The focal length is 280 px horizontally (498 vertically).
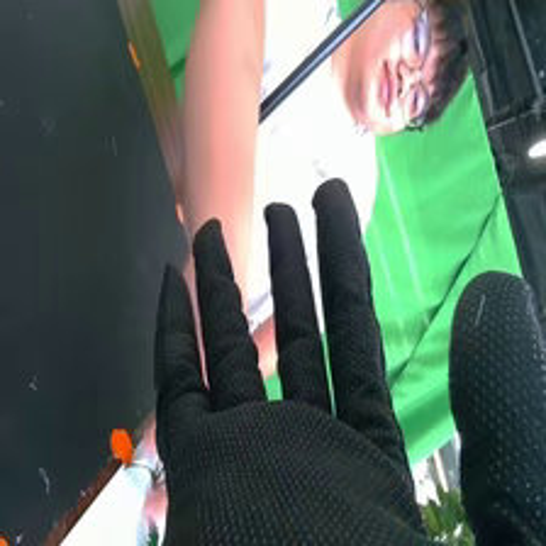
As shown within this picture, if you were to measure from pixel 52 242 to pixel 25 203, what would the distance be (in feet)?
0.07

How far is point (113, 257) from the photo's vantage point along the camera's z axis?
263 millimetres

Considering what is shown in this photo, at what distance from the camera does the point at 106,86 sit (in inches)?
12.69

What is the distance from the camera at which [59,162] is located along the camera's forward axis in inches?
9.16

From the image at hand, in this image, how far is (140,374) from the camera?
0.840ft

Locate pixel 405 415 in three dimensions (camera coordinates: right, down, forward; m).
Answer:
(0.718, 0.448, 1.511)

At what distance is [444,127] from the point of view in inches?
51.45

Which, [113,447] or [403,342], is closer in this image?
[113,447]

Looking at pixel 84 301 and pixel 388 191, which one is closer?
pixel 84 301

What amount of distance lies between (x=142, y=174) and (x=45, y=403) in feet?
0.70

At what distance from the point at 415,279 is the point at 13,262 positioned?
5.049 ft

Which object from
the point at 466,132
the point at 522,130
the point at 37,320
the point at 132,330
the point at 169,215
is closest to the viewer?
the point at 37,320

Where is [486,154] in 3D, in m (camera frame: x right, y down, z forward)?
(1.011, -0.315, 1.310)

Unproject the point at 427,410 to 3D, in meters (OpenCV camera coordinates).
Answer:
(0.829, 0.428, 1.491)

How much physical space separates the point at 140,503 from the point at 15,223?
0.14 m

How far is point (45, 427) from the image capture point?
6.68 inches

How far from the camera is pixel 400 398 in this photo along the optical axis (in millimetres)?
1507

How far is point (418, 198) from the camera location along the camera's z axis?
1.37 m

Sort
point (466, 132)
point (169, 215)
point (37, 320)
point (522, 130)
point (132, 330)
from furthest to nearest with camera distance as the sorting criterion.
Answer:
point (522, 130)
point (466, 132)
point (169, 215)
point (132, 330)
point (37, 320)

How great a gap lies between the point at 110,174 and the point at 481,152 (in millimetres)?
1568

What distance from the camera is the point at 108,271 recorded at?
0.827 ft

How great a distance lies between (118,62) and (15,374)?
282mm

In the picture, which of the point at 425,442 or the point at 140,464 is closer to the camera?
the point at 140,464
